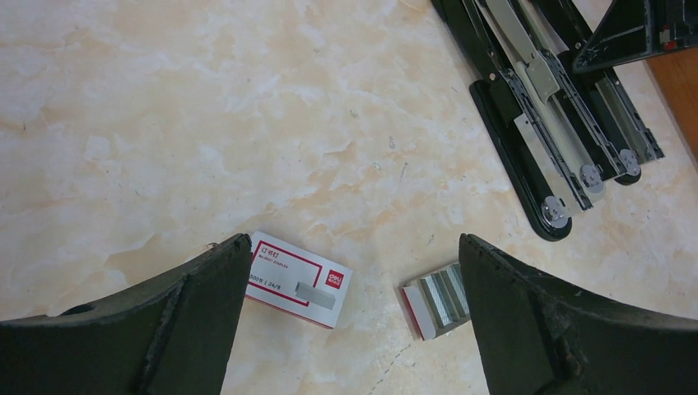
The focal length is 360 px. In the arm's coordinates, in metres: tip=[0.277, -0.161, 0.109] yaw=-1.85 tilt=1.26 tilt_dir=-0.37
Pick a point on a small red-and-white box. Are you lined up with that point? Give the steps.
Small red-and-white box: at (299, 281)
Going straight down, the gripper lands at: (318, 275)
Gap right in the image ≈ -0.012 m
Gap up in the image ≈ -0.005 m
Image right, in the arm's axes = (cos(yaw), sin(yaw)) = (cos(-1.85), sin(-1.85)) = (-0.276, -0.961)
Image up, in the arm's axes = (-sin(yaw), cos(yaw)) = (0.961, -0.276)
Move = gap right × image right + gap up × image up = -0.012 × (-0.276, -0.961) + (-0.005) × (0.961, -0.276) = (-0.001, 0.013) m
Goal = tip + move = (0.277, -0.161) + (-0.001, 0.013) = (0.276, -0.148) m
Distance to move = √((-0.001)² + 0.013²) = 0.013 m
Lined up (within 0.02 m)? 0.013 < 0.02, so yes
